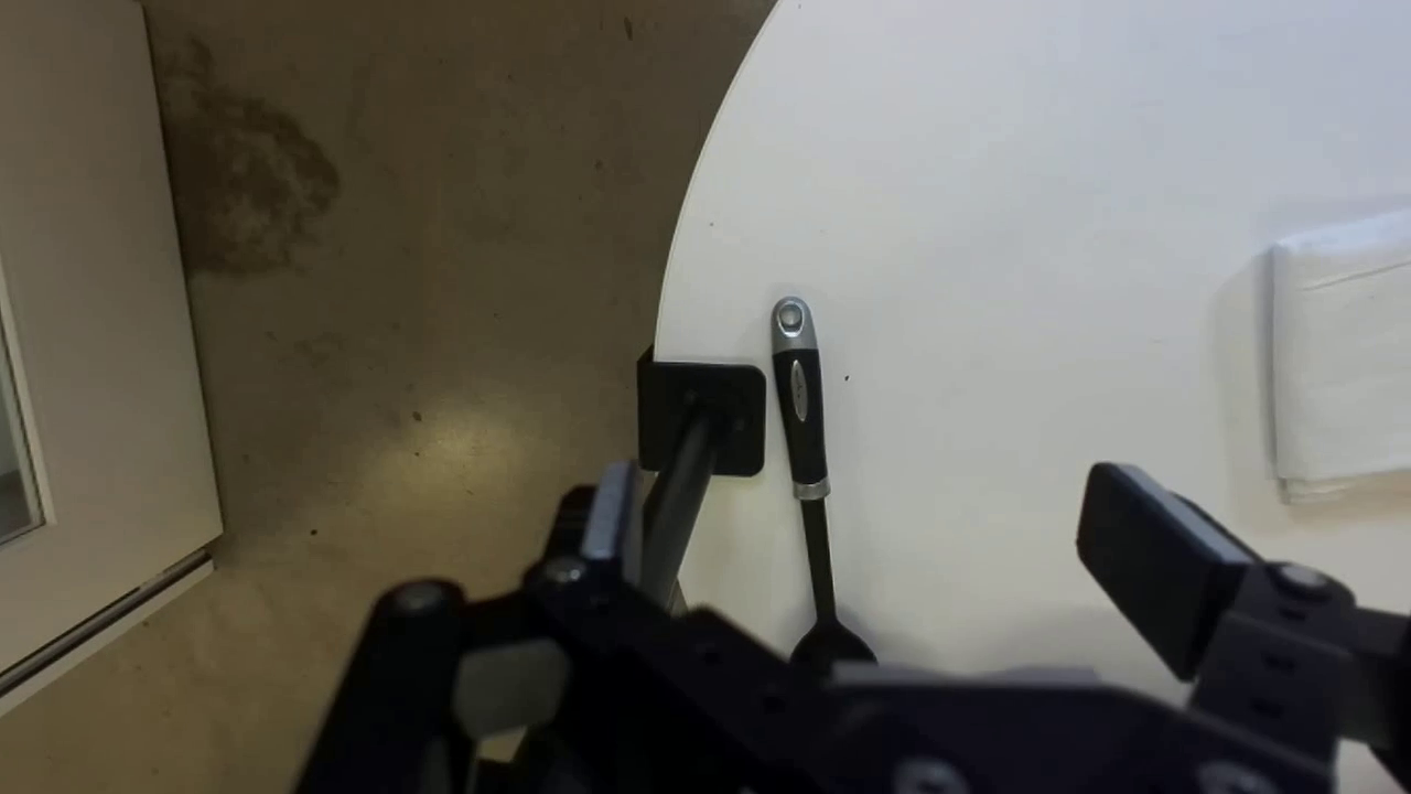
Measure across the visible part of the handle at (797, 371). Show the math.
Actual span ≈ 13.2 cm
Endpoints: (789, 296), (811, 499)
Span in the image = √((811 − 789)² + (499 − 296)²) = 204 px
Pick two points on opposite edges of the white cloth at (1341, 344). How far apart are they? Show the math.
Actual span ≈ 16.1 cm
Endpoints: (1340, 225), (1344, 492)
Span in the image = √((1344 − 1340)² + (492 − 225)²) = 267 px
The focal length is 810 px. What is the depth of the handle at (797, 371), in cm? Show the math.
Depth = focal length × actual span ÷ span in the image = 810 × 13.2 ÷ 204 = 52.4 cm
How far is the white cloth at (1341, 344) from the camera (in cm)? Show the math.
Depth = focal length × actual span ÷ span in the image = 810 × 16.1 ÷ 267 = 48.8 cm
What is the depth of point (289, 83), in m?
1.275
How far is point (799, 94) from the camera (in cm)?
48.5
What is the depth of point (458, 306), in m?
1.334
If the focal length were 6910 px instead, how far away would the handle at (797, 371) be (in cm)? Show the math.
Depth = focal length × actual span ÷ span in the image = 6910 × 13.2 ÷ 204 = 447.1 cm
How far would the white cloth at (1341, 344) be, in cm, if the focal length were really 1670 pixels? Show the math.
Depth = focal length × actual span ÷ span in the image = 1670 × 16.1 ÷ 267 = 100.7 cm
